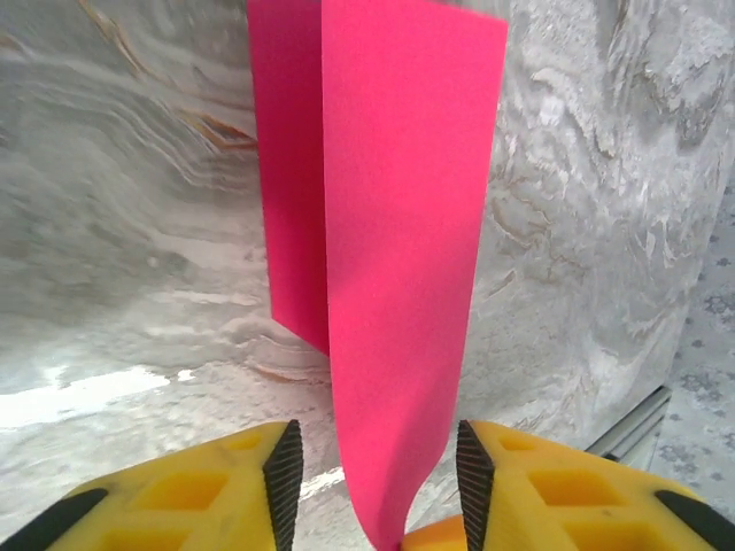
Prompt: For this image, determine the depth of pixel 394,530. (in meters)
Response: about 0.165 m

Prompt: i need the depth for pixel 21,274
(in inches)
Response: about 3.9 in

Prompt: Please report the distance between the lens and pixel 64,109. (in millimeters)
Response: about 97 mm

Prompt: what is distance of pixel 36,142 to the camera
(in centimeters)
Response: about 9.5 cm

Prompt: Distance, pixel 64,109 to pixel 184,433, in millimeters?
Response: about 94 mm

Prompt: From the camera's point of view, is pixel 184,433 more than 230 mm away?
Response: no

